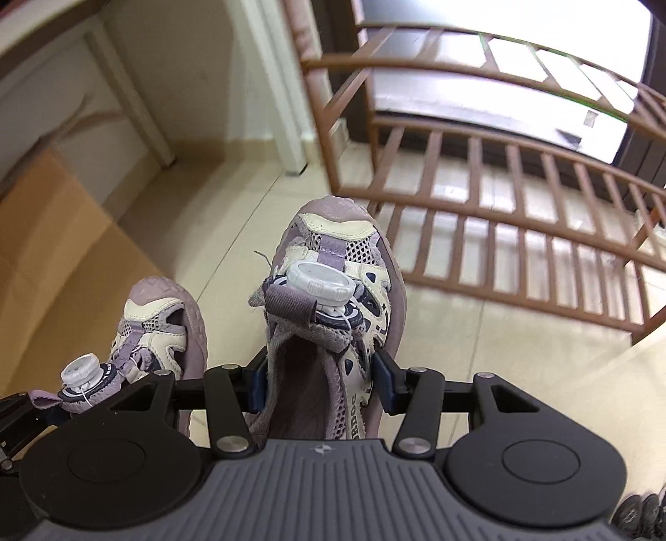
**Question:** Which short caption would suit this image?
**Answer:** A black gripper lifts a sneaker in front of an empty wooden rack.

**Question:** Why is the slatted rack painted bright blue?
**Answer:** The slatted rack isn't blue; it's brown.

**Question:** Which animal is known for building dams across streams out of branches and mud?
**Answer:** The beaver is known for building dams out of branches and mud.

**Question:** Can you tell if the surface at (x=573, y=274) is closer to the camera than the brown slatted wooden shoe rack seen at (x=500, y=196)?
**Answer:** Yes

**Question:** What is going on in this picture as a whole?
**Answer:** A black gripper is holding a greyish-purple and cream sneaker above a pale tiled floor, and a similar sneaker is at the left. A brown slatted wooden rack stands ahead, near a bright glassy surface. Part of a cardboard box shows at the left, and some dark footwear is at the lower right edge.

